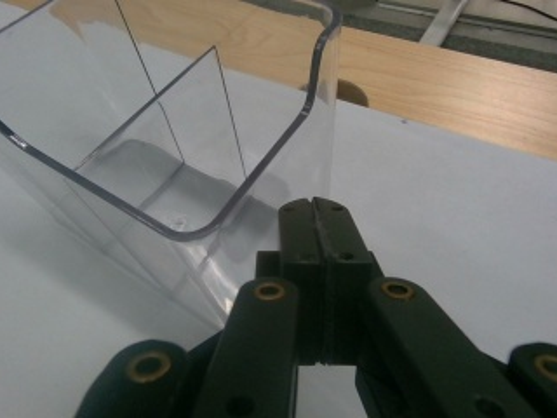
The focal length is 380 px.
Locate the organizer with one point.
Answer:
[124,148]

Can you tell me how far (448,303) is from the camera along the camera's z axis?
146mm

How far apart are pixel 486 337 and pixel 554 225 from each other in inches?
2.42

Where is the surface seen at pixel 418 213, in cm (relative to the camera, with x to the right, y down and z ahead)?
(6.3, 0.2, 17.0)

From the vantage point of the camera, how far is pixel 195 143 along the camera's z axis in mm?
198

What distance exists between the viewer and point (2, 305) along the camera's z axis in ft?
0.531

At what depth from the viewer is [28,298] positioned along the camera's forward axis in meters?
0.163

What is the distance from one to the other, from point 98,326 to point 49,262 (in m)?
0.044

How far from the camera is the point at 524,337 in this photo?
0.452 feet

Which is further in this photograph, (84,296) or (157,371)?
(84,296)

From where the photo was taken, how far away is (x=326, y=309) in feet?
0.260

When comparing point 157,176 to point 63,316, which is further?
point 157,176

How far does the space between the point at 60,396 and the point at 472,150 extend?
0.208 m

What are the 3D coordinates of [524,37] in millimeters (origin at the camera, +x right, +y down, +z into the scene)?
(806, -562, 1233)

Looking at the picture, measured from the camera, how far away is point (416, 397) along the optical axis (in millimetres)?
52

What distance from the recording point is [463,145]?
7.42 inches

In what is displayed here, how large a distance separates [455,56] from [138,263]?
0.243 metres

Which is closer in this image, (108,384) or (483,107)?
(108,384)
